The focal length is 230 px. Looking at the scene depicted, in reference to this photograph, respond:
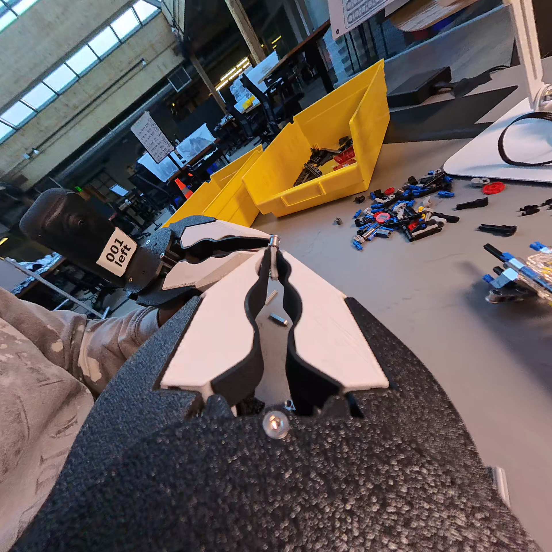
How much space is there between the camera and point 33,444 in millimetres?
214

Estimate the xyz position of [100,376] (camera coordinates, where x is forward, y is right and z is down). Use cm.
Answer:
(32.1, -24.3, 13.9)

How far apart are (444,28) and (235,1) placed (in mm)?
3413

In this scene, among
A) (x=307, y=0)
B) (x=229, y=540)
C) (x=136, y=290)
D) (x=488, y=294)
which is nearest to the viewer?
(x=229, y=540)

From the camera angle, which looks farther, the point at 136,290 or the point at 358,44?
the point at 358,44

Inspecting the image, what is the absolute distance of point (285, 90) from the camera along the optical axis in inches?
128.44

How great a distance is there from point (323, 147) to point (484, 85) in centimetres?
30.3

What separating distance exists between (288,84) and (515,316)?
403.7 cm

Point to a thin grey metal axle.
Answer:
(273, 260)

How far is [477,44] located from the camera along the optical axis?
2256 mm

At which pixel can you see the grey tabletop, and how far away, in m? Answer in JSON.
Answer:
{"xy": [418, 298], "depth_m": 0.199}

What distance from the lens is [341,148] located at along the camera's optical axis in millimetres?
510

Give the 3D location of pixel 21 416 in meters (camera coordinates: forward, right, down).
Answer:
(0.216, -0.237, 0.131)

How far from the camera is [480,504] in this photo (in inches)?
1.72

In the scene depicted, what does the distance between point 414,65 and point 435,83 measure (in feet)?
12.320

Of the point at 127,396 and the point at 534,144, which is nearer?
the point at 127,396

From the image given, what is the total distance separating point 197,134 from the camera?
262.4 centimetres

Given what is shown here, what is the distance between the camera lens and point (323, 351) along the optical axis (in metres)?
0.073

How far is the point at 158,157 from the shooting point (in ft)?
6.841
